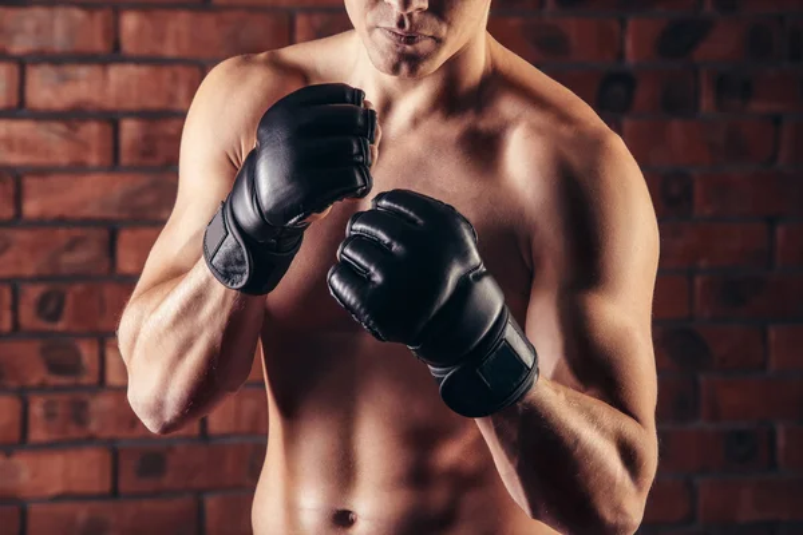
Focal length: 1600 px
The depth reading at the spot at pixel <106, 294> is 2.09 metres.
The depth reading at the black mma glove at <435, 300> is 1.32 metres.
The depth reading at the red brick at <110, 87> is 2.08 metres.
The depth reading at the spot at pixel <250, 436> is 2.14 metres.
